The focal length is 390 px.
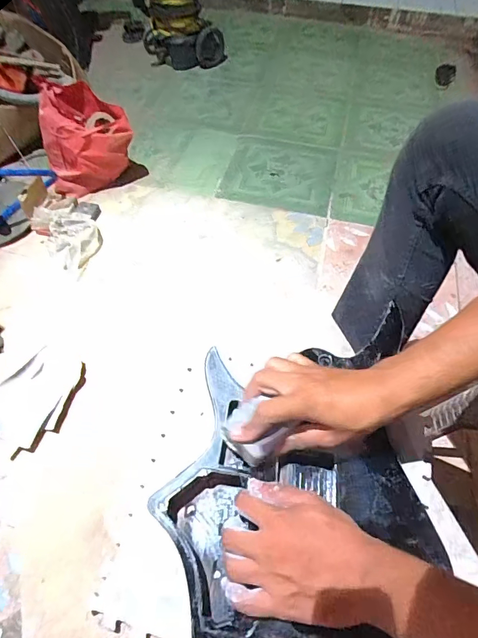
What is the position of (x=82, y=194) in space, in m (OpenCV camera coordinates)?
(-0.527, -0.420, 1.301)

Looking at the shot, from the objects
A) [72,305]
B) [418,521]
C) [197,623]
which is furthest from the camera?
[72,305]

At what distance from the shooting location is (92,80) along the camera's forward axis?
1.945 m

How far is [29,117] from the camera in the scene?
4.141 ft

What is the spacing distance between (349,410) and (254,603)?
0.179 m

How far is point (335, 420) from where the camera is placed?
35.6 centimetres

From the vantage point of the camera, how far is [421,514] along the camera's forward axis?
38.8 cm

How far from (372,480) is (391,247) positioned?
1.016 feet

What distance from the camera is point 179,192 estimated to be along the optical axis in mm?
1312

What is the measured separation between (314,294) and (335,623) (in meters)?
0.844

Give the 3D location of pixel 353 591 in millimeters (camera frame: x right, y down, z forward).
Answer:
(92, 219, 311)

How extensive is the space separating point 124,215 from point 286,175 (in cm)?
57.9

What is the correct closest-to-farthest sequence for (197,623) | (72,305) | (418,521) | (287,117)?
1. (197,623)
2. (418,521)
3. (72,305)
4. (287,117)

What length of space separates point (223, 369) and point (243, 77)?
1.750 m

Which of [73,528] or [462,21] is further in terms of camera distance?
[462,21]

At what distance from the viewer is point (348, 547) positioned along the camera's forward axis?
327 millimetres

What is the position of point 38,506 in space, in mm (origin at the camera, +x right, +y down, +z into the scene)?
(-222, 207, 428)

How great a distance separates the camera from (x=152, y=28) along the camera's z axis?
166.4 centimetres

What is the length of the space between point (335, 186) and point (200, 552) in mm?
1243

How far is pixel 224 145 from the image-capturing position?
57.55 inches

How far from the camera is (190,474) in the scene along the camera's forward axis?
394 millimetres

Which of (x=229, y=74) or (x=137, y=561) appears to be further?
(x=229, y=74)
